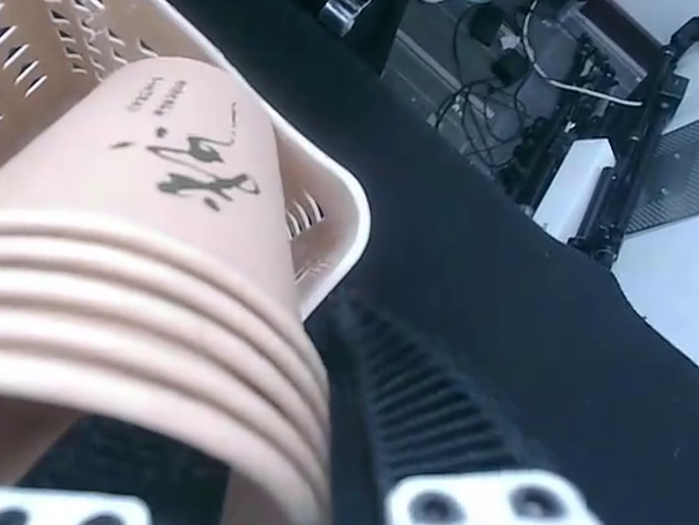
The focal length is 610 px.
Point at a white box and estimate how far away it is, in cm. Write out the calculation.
Pixel: (579, 186)
Edges: (556, 175), (591, 195)
Size in the image = √((591 - 556)² + (195 - 175)²) = 40 px
Actual size ≈ 5.7 cm
Depth = focal length × actual size / size in the image = 610 × 5.7 / 40 = 86.9 cm
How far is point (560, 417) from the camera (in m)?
0.369
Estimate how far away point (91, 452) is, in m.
0.087
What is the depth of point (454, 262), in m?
0.369
